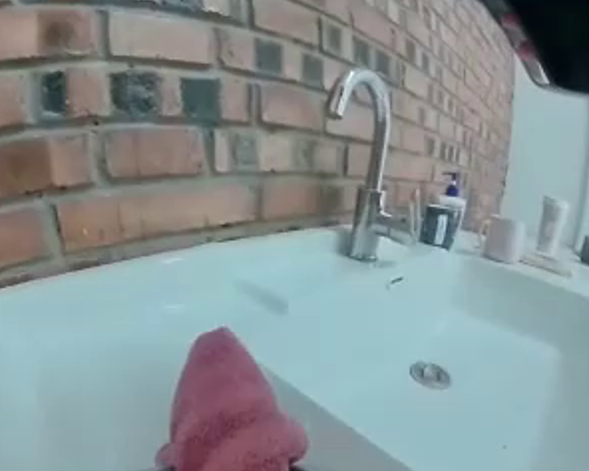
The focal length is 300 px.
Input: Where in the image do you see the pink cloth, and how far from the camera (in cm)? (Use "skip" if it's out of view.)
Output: (x=231, y=418), 8cm
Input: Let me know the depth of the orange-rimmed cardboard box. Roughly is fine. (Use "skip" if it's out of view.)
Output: skip
